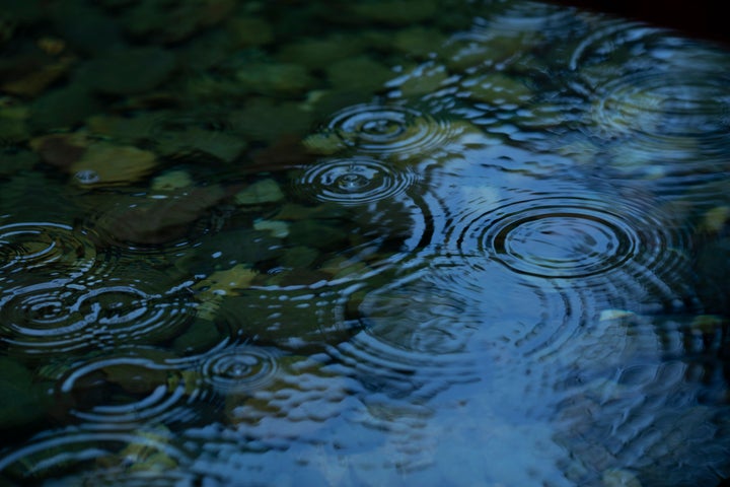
Guess how far the submerged stone near [128, 70] is from the lens. [meters] Return JSON.
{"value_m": 1.158}

please estimate depth for the spot at [32, 20]
[meters] Return JSON.
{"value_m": 1.227}

Quick one: depth of the spot at [661, 192] in meters? Return JSON.
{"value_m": 0.954}

Camera-to-spot at [726, 321] range in meters? Return JSON.
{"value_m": 0.850}

How far does the submerged stone near [128, 70] sit from the spot at [661, 192] in meters? Return JSON.
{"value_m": 0.506}

the depth at the spot at [310, 390] in meters? Return JSON.
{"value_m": 0.823}

Between the spot at [310, 390] and the spot at [32, 20], what's the distance in meters? Return JSON.
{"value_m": 0.589}

